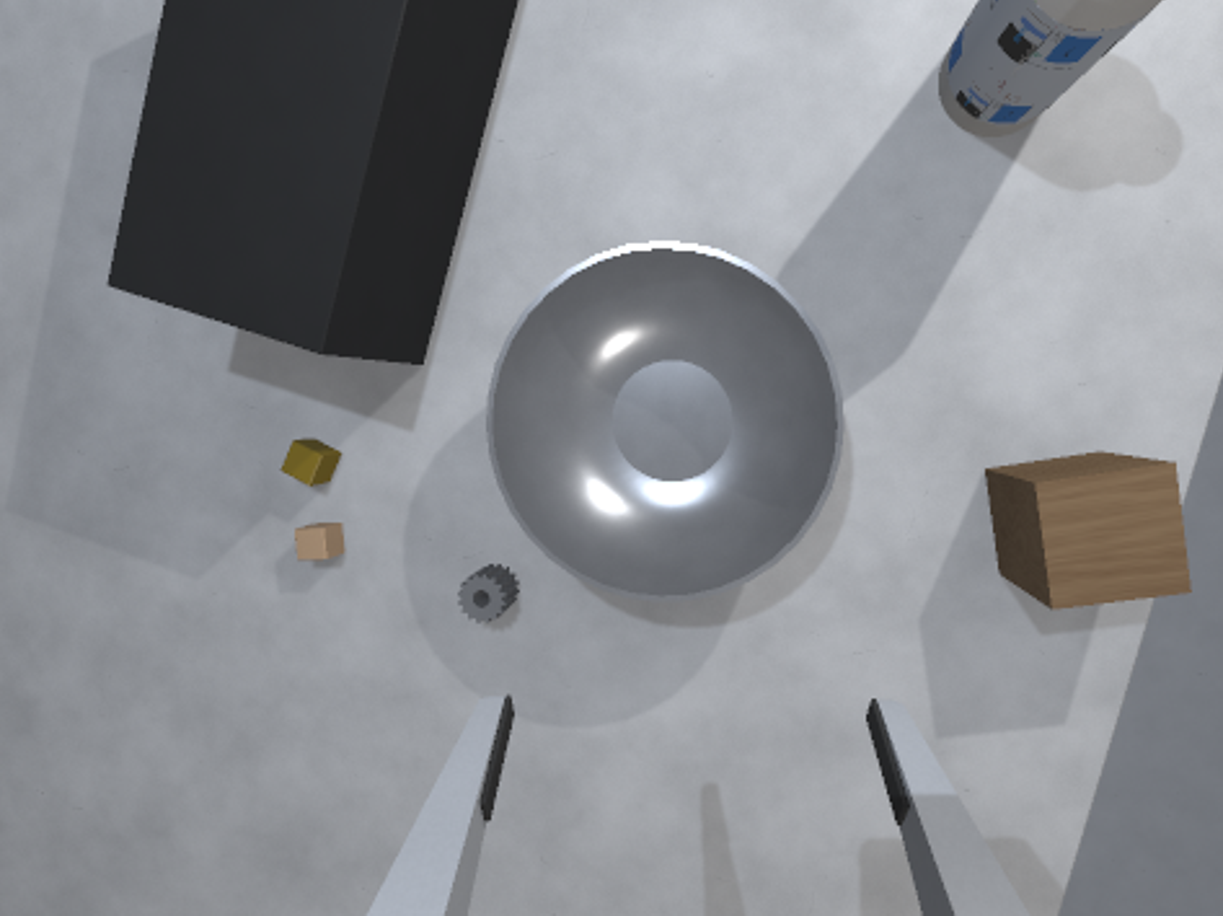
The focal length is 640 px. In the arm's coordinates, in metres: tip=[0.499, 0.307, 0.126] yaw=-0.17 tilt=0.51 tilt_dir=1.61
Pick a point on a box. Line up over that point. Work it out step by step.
Box: at (311, 156)
Spot straight below the gripper: (718, 517)
Gap right in the picture ≈ -0.173 m
Gap up in the picture ≈ 0.165 m
Picture right, in the arm's axes = (cos(yaw), sin(yaw)) = (cos(-0.17), sin(-0.17)) = (0.986, -0.169)
Picture up, in the arm's axes = (-sin(yaw), cos(yaw)) = (0.169, 0.986)
Move = gap right × picture right + gap up × picture up = -0.173 × (0.986, -0.169) + 0.165 × (0.169, 0.986) = (-0.143, 0.192) m
New position = tip + move = (0.499, 0.307) + (-0.143, 0.192) = (0.356, 0.499) m
Length of the move = √((-0.143)² + 0.192²) = 0.239 m
Lined up before moving (within 0.02 m)? 0.239 ≥ 0.02, so no
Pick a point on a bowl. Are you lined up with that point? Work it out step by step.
Bowl: at (665, 423)
Spot straight below the gripper: (718, 517)
Gap right in the picture ≈ -0.031 m
Gap up in the picture ≈ 0.050 m
Picture right, in the arm's axes = (cos(yaw), sin(yaw)) = (cos(-0.17), sin(-0.17)) = (0.986, -0.169)
Picture up, in the arm's axes = (-sin(yaw), cos(yaw)) = (0.169, 0.986)
Move = gap right × picture right + gap up × picture up = -0.031 × (0.986, -0.169) + 0.050 × (0.169, 0.986) = (-0.022, 0.055) m
New position = tip + move = (0.499, 0.307) + (-0.022, 0.055) = (0.477, 0.362) m
Length of the move = √((-0.022)² + 0.055²) = 0.059 m
Lined up (within 0.02 m)? 0.059 ≥ 0.02, so no
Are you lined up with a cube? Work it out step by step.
Cube: at (1089, 529)
Spot straight below the gripper: (718, 517)
Gap right in the picture ≈ 0.164 m
Gap up in the picture ≈ 0.008 m
Picture right, in the arm's axes = (cos(yaw), sin(yaw)) = (cos(-0.17), sin(-0.17)) = (0.986, -0.169)
Picture up, in the arm's axes = (-sin(yaw), cos(yaw)) = (0.169, 0.986)
Move = gap right × picture right + gap up × picture up = 0.164 × (0.986, -0.169) + 0.008 × (0.169, 0.986) = (0.163, -0.020) m
New position = tip + move = (0.499, 0.307) + (0.163, -0.020) = (0.662, 0.287) m
Length of the move = √(0.163² + (-0.020)²) = 0.164 m
Lined up (within 0.02 m)? 0.164 ≥ 0.02, so no
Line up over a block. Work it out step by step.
Block: at (311, 461)
Spot straight below the gripper: (718, 517)
Gap right in the picture ≈ -0.230 m
Gap up in the picture ≈ 0.027 m
Picture right, in the arm's axes = (cos(yaw), sin(yaw)) = (cos(-0.17), sin(-0.17)) = (0.986, -0.169)
Picture up, in the arm's axes = (-sin(yaw), cos(yaw)) = (0.169, 0.986)
Move = gap right × picture right + gap up × picture up = -0.230 × (0.986, -0.169) + 0.027 × (0.169, 0.986) = (-0.222, 0.065) m
New position = tip + move = (0.499, 0.307) + (-0.222, 0.065) = (0.277, 0.372) m
Length of the move = √((-0.222)² + 0.065²) = 0.231 m
Lined up before moving (within 0.02 m)? 0.231 ≥ 0.02, so no
